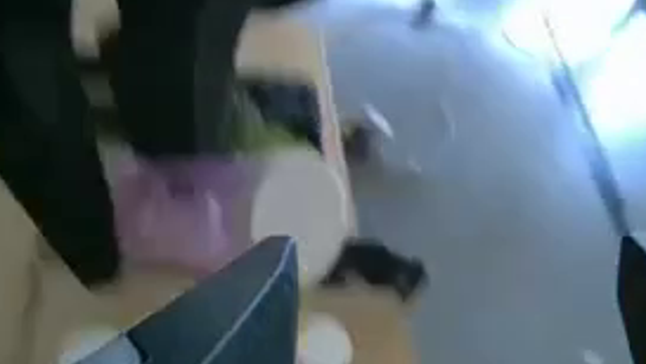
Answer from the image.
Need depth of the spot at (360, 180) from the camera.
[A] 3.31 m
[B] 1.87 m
[B] 1.87 m
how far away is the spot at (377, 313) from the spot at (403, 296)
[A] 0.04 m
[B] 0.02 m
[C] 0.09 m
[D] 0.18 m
[B] 0.02 m
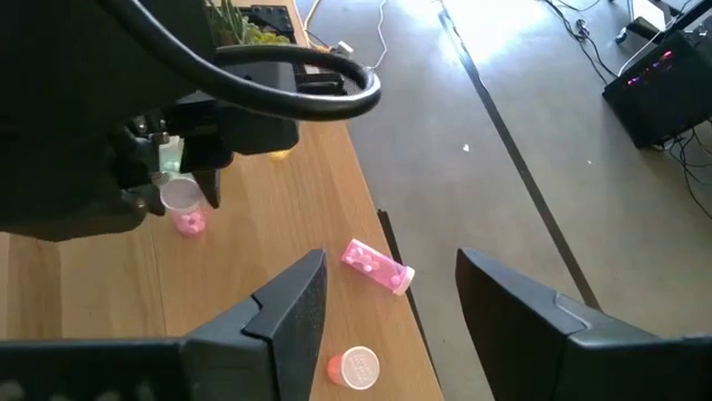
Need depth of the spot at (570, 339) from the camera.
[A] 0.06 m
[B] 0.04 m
[A] 0.06 m
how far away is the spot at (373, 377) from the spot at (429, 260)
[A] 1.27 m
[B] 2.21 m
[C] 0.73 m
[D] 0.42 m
[A] 1.27 m
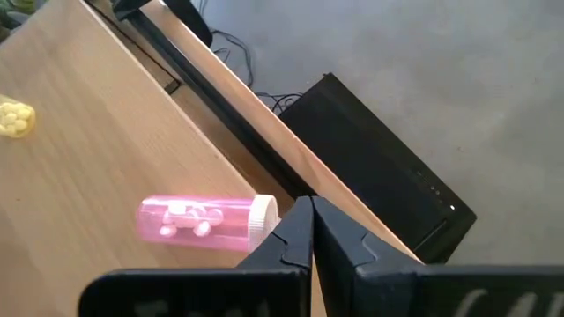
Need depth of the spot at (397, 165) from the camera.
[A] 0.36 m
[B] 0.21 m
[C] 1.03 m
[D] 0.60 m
[D] 0.60 m
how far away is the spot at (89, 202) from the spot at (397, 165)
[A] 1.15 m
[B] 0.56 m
[B] 0.56 m
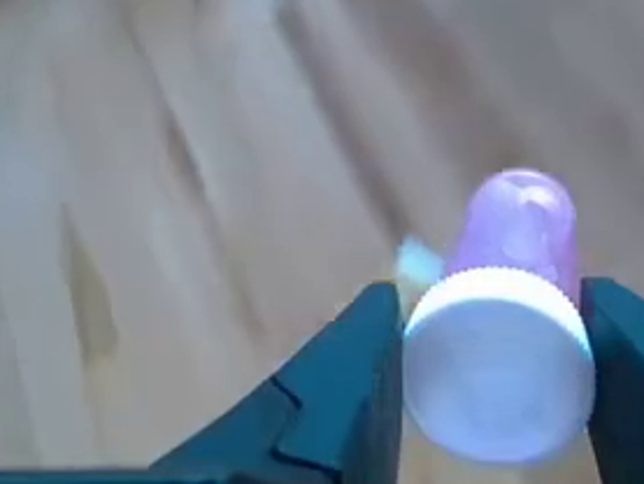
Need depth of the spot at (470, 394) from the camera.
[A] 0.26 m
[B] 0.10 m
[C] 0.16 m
[B] 0.10 m
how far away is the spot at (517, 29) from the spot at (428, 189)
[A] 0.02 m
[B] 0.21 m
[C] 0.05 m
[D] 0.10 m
[D] 0.10 m
